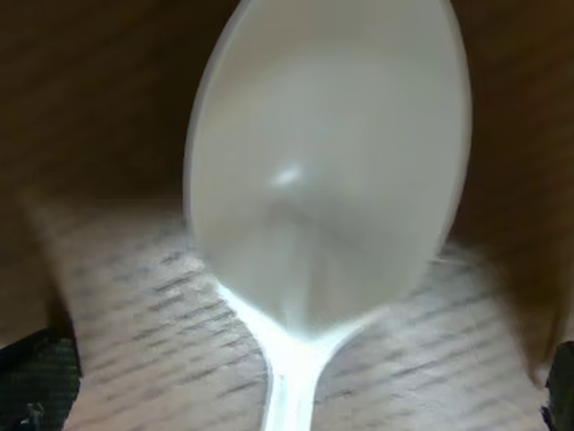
**Is it an upward or downward move in the gripper's image to point at the white spoon near (329,135)?**
up

